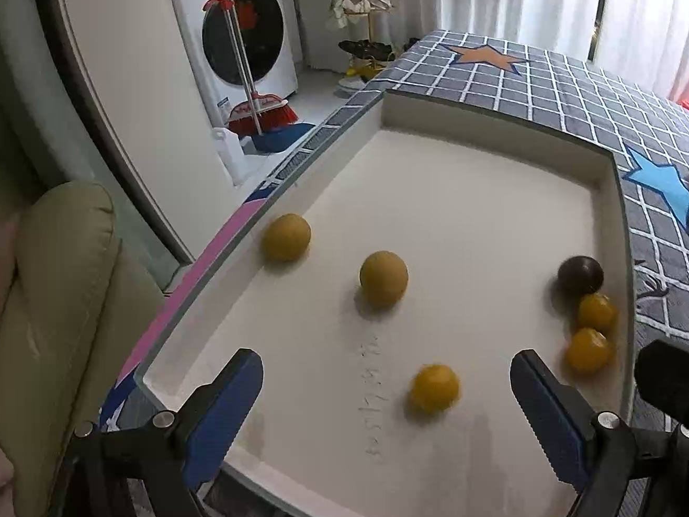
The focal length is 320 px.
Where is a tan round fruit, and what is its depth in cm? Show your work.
Location: (284, 240)
Endpoints: (286, 214), (286, 261)
Apparent span = 261 - 214 = 47 px
Actual span ≈ 2.8 cm
Depth = focal length · actual span / apparent span = 320 · 2.8 / 47 = 19.1 cm
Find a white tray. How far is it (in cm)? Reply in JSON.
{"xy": [482, 200], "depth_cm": 21.9}
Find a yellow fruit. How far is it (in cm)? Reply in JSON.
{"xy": [436, 386], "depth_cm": 12.6}
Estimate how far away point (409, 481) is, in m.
0.117
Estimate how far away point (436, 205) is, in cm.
21.6
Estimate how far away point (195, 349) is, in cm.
14.8
